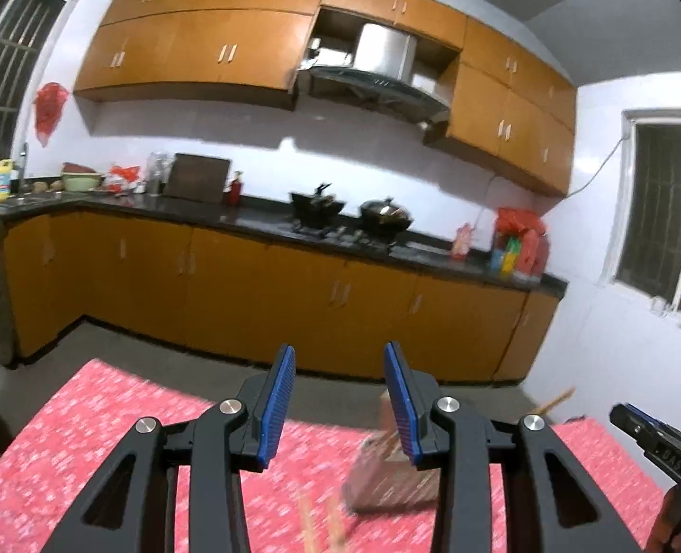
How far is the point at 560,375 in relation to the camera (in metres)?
1.500

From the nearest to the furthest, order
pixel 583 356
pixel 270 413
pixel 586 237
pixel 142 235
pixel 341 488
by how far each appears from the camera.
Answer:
pixel 270 413 < pixel 341 488 < pixel 142 235 < pixel 583 356 < pixel 586 237

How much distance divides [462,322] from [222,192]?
5.441 ft

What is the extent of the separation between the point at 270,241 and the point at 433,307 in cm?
90.2

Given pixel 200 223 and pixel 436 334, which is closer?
pixel 200 223

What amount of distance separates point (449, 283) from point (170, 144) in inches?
78.04

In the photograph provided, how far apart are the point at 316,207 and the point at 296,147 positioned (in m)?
0.564

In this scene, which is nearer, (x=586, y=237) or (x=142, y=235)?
(x=142, y=235)

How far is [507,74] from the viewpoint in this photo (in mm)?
1355

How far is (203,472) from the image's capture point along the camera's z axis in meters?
0.052

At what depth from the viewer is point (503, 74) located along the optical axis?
53.33 inches

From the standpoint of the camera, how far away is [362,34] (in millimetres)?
1279

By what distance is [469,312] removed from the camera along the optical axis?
1.554m

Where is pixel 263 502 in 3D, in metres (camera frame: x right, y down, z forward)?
(-0.096, 0.279, 0.272)

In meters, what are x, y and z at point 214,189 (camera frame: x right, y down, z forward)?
(-0.801, -0.553, 1.686)

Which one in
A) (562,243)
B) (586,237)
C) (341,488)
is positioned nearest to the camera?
(341,488)

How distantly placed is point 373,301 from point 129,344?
139.9 centimetres

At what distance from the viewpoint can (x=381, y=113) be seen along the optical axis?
1.707 m

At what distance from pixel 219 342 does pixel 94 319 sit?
3.023 feet

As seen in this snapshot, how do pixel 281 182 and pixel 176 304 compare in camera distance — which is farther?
pixel 281 182

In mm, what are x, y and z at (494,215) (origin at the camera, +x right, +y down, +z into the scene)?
(1191, -472, 2012)

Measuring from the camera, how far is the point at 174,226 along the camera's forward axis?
122.6 centimetres

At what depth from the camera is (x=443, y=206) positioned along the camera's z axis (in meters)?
1.944
